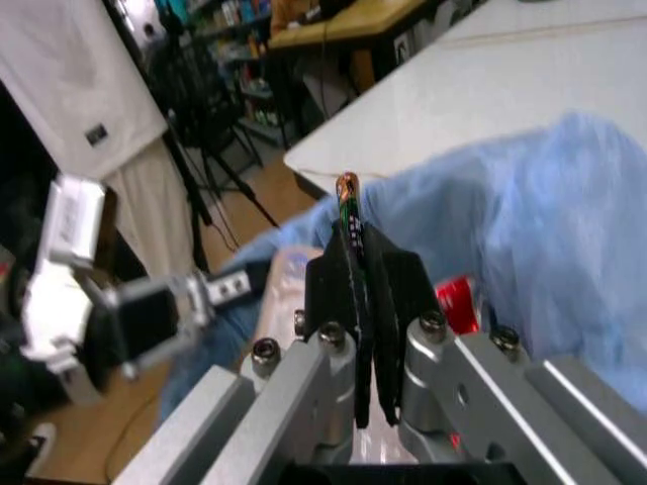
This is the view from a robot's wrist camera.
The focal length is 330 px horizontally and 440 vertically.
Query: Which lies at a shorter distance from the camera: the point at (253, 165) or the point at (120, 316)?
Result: It's the point at (120, 316).
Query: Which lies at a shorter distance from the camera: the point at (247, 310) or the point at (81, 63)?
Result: It's the point at (247, 310).
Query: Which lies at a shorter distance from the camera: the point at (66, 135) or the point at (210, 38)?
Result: It's the point at (66, 135).
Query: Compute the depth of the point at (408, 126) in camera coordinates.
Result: Depth: 53 cm.
